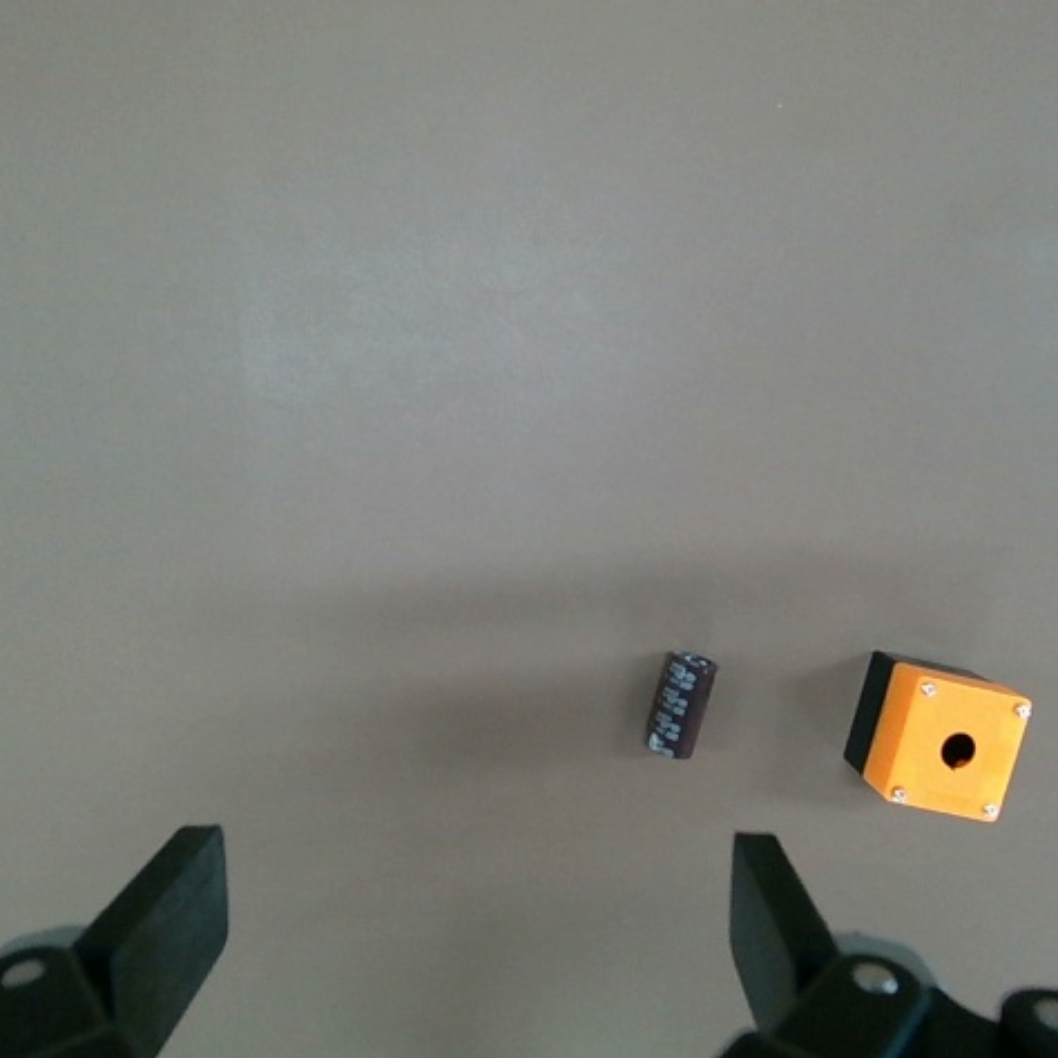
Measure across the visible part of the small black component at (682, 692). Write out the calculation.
Actual size ≈ 6.5 cm
Edge pixels: (665, 756), (693, 655)
Apparent size = √((693 − 665)² + (756 − 655)²) = 105 px
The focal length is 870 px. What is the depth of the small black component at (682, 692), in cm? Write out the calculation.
Depth = focal length × actual size ÷ apparent size = 870 × 6.5 ÷ 105 = 53.9 cm
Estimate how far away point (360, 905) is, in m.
0.56
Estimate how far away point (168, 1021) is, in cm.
12.5
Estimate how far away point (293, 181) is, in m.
0.50
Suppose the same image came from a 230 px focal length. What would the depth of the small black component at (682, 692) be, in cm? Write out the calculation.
Depth = focal length × actual size ÷ apparent size = 230 × 6.5 ÷ 105 = 14.2 cm
